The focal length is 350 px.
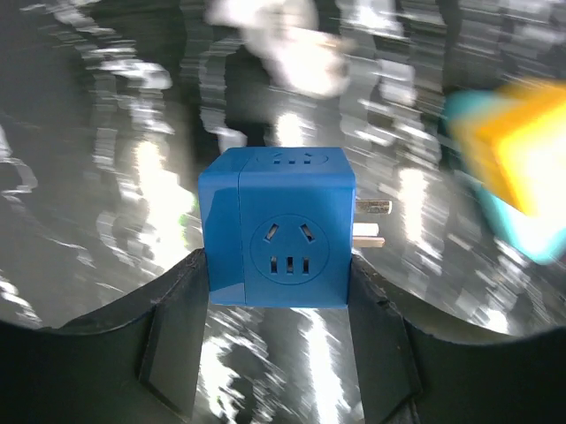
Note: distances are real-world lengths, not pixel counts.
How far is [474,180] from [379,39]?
143 mm

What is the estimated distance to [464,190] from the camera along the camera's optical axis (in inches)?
11.59

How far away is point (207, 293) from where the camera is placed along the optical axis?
0.422 feet

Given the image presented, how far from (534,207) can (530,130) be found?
47mm

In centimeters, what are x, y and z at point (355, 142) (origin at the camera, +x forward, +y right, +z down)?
(25.9, 5.4, -5.5)

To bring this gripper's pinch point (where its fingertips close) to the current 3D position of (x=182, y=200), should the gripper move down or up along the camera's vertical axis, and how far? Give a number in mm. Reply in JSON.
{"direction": "up", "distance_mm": 29}

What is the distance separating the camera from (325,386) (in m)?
0.336

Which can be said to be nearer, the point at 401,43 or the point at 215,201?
the point at 215,201

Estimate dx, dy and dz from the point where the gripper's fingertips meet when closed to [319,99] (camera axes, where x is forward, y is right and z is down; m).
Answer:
(0.094, 0.027, -0.101)

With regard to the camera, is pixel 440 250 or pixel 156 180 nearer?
pixel 156 180

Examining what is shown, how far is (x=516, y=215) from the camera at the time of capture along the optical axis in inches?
10.94

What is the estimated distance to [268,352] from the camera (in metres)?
0.306

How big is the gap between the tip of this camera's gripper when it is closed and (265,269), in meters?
0.014

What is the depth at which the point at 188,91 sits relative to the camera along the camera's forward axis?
22.3 cm

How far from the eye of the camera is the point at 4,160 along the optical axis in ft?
0.700

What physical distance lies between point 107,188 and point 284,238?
0.518 ft

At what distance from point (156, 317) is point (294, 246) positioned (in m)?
0.065

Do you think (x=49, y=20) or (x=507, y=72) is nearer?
(x=49, y=20)

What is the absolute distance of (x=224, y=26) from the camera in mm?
215

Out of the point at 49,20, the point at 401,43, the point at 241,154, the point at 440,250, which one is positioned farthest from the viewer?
the point at 440,250

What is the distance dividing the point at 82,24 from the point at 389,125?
211 mm

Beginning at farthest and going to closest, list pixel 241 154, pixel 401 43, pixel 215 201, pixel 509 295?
pixel 509 295, pixel 401 43, pixel 241 154, pixel 215 201

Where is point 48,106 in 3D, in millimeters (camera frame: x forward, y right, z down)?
(209, -145, -67)

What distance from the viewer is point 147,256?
253 mm

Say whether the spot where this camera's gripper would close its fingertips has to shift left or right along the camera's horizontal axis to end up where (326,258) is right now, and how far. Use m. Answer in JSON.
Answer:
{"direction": "right", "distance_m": 0.018}

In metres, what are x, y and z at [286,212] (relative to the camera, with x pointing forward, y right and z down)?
(0.129, 0.001, -0.001)

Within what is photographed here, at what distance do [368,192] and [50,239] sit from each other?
0.234m
